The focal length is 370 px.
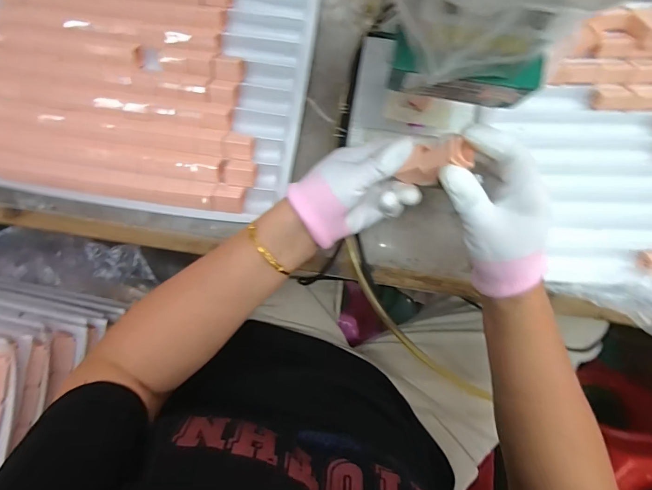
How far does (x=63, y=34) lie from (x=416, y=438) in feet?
2.02

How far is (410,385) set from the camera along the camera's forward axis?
0.49 meters

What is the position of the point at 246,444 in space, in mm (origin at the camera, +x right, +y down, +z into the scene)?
(-54, 132, 258)

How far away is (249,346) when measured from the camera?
440 mm

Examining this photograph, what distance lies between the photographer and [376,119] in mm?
384

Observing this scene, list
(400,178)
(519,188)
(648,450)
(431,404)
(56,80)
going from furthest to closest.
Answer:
(648,450) > (431,404) > (56,80) > (400,178) > (519,188)

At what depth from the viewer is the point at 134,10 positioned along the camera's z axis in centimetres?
40.9

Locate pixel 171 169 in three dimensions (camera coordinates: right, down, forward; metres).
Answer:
(-0.175, -0.086, 0.407)

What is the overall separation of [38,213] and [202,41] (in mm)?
265

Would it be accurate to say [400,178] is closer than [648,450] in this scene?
Yes

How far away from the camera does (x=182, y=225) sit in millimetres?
425

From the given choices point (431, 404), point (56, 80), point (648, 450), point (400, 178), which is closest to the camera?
point (400, 178)

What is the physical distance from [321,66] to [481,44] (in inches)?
10.43

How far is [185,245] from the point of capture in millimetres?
386

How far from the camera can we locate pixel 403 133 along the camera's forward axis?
38.6cm

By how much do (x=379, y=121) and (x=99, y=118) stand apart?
312 mm

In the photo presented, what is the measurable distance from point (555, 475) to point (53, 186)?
0.56 metres

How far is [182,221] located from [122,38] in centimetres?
22.2

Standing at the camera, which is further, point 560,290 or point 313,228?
point 560,290

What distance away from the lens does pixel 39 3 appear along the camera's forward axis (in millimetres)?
410

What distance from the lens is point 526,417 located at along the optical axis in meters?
0.33

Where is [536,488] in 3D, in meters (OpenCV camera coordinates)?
(0.170, 0.197, 0.331)
